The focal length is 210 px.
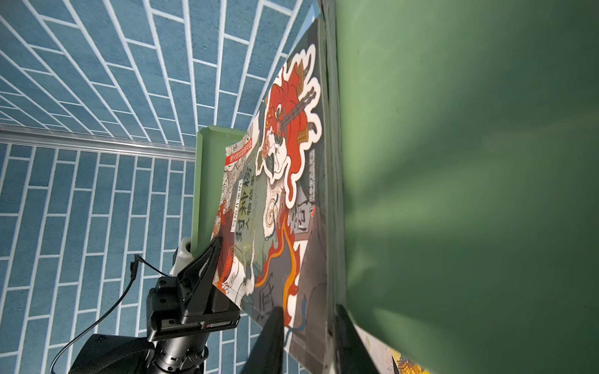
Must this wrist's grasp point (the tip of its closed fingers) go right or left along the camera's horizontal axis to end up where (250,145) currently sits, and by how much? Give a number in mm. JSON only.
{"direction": "left", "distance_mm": 55}

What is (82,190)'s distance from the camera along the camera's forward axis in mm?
546

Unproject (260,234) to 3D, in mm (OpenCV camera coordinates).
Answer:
(-34, 29, 165)

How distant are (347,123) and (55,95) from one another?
0.59 meters

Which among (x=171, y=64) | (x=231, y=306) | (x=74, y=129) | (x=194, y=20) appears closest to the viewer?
(x=231, y=306)

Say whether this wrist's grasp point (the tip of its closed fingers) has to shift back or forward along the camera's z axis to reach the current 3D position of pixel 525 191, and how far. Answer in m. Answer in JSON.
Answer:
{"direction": "back", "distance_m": 0.042}

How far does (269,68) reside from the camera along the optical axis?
1.152 feet

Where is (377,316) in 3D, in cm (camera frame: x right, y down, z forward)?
(3.0, 4.7, 8.7)

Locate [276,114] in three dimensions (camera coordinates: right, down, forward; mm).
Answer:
(-22, -61, 169)

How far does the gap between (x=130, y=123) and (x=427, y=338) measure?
2.184 feet

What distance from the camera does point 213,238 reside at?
0.877 feet

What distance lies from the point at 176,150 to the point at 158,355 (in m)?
0.54

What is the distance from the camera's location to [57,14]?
0.842 feet

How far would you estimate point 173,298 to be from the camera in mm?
232

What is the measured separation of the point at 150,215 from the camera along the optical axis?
0.60 meters

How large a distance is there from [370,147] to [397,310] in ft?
0.21

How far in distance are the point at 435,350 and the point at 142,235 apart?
713mm

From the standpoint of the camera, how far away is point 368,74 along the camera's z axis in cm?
9.9

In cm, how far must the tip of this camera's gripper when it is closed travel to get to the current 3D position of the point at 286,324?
2.5

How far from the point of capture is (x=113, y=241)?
0.55 meters

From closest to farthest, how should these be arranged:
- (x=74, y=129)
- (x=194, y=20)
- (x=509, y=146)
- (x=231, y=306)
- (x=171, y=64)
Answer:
(x=509, y=146), (x=231, y=306), (x=194, y=20), (x=171, y=64), (x=74, y=129)

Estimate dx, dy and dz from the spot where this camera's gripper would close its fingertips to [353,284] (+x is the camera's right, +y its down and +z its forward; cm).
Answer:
(2.5, -1.1, 0.6)

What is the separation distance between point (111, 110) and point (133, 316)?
0.47 m

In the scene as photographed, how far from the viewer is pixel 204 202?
0.33 meters

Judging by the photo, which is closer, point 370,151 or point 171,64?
point 370,151

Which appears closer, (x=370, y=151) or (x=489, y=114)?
(x=489, y=114)

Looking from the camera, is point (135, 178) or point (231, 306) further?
point (135, 178)
